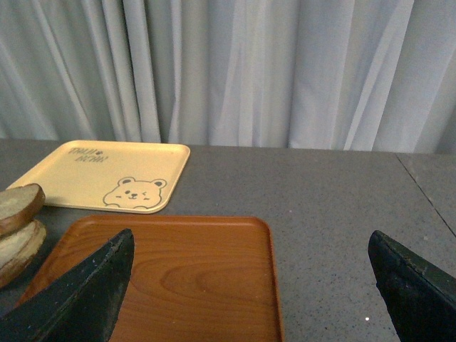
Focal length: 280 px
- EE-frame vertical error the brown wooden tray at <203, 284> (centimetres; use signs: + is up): -23.1
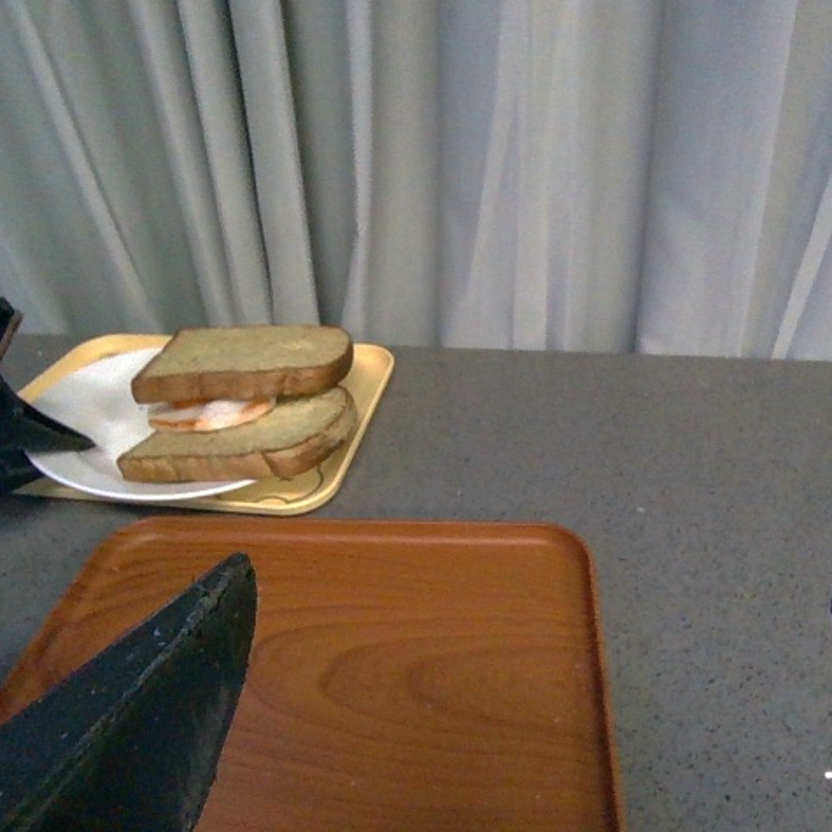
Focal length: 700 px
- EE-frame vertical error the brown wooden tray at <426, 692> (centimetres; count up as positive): -23.0
